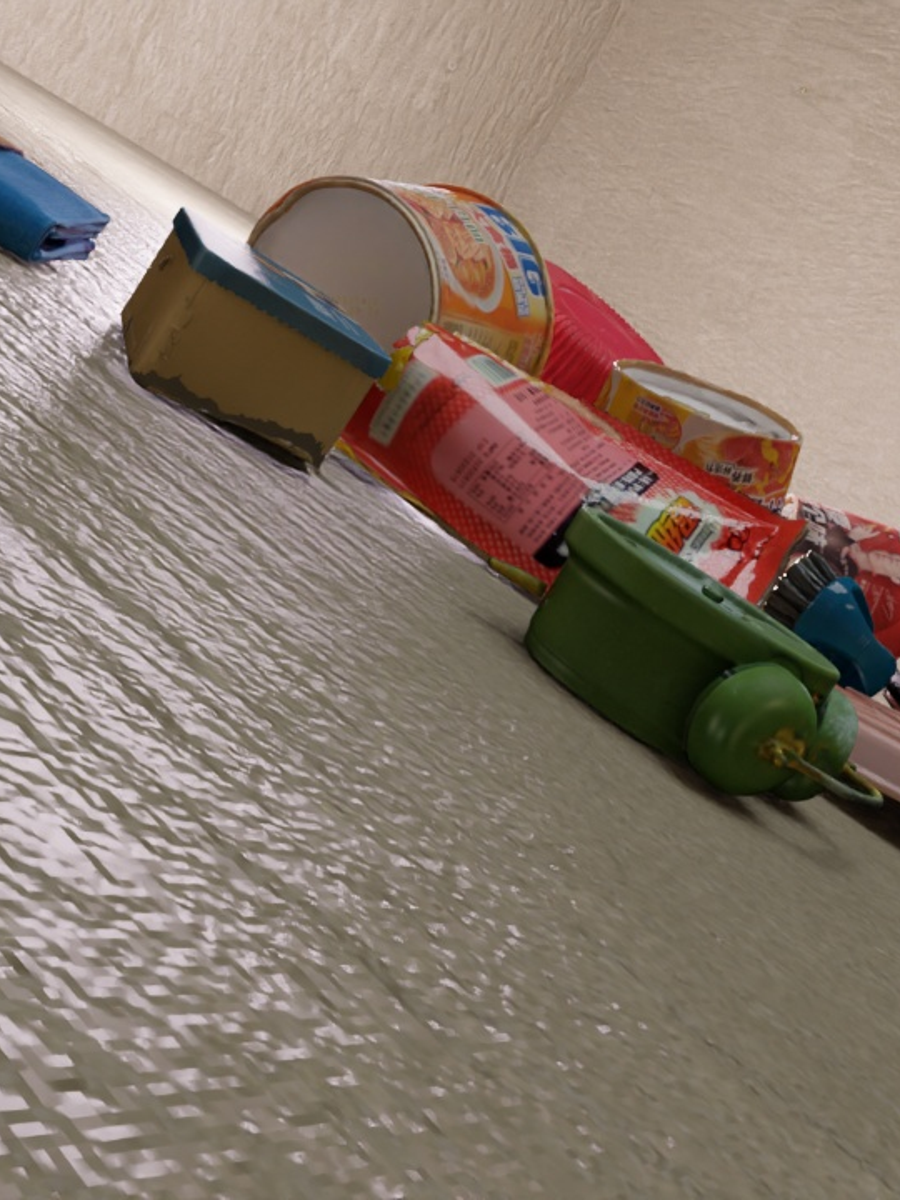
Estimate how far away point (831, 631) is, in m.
0.85
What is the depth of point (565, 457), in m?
0.68
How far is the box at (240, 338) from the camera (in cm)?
64.8
